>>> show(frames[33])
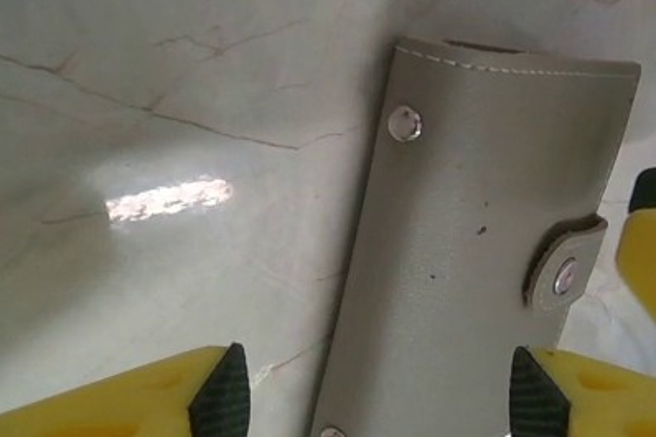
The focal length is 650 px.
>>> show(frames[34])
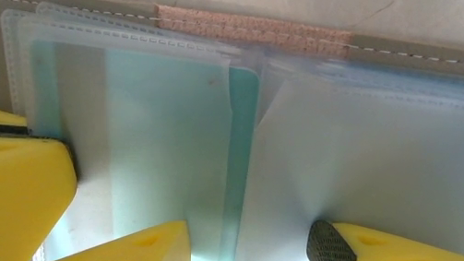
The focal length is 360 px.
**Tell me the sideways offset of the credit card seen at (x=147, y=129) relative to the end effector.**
Estimate: 2.7 centimetres left.

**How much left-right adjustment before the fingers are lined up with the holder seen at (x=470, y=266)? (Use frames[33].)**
Best guess: 1.9 centimetres right.

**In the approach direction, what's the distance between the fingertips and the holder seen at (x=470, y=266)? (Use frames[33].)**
4.2 centimetres along the approach axis.

